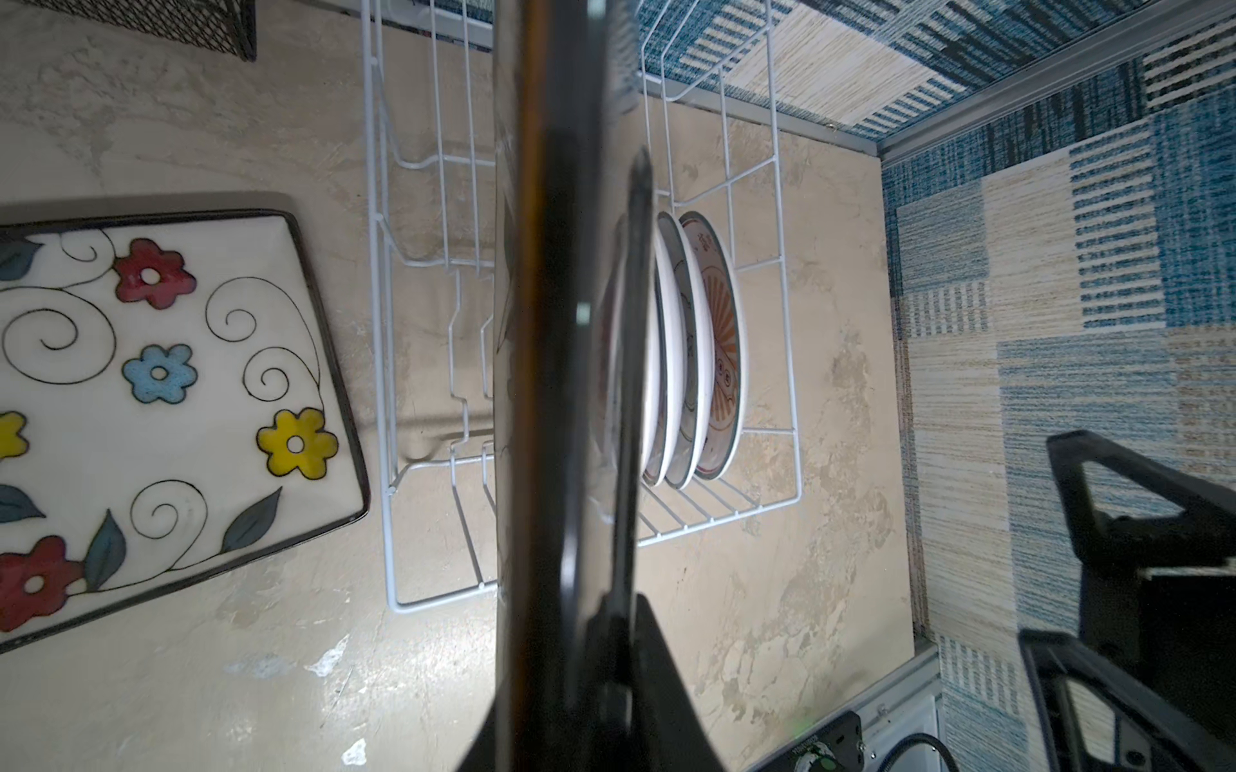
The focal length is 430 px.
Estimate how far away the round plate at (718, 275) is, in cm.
26.7
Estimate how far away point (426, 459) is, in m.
0.351
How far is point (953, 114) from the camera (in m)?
0.600
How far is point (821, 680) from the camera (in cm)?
55.2
